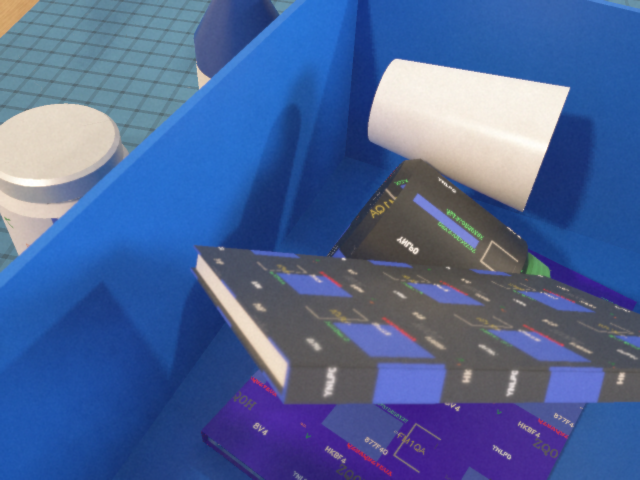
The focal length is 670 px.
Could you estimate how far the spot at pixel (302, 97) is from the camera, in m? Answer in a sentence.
It's 0.407 metres away.
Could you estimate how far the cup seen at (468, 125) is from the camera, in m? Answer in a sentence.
It's 0.337 metres away.
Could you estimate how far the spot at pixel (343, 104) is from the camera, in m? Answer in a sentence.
It's 0.486 metres away.
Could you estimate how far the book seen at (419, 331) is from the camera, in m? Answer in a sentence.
It's 0.195 metres away.
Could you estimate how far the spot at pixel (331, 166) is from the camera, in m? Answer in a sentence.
It's 0.511 metres away.
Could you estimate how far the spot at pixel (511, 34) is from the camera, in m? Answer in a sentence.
It's 0.408 metres away.
